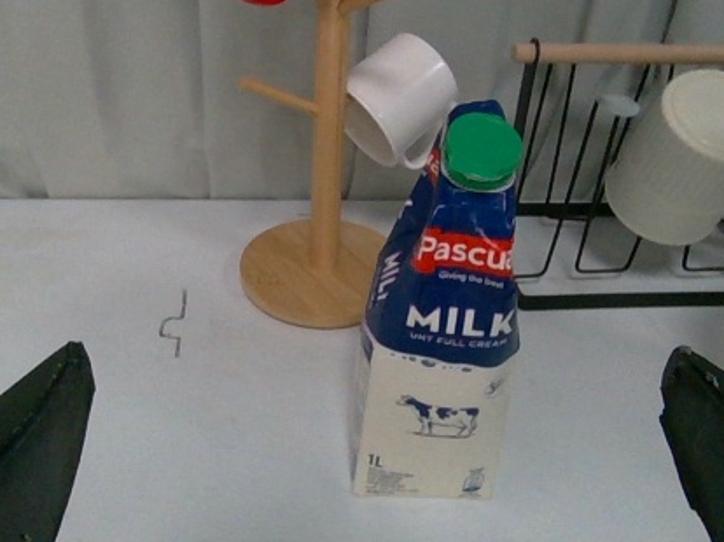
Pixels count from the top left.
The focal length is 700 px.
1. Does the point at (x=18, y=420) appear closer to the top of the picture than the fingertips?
No.
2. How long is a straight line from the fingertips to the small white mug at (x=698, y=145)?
About 388 mm straight-line.
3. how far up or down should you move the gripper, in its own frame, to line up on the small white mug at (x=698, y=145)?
You'd move 106 mm down.
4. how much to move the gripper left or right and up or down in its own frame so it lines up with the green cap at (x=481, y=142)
You'd move 63 mm right and 47 mm down.
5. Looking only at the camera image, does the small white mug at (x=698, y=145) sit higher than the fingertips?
Yes.
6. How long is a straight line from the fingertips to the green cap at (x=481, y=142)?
About 190 mm straight-line.
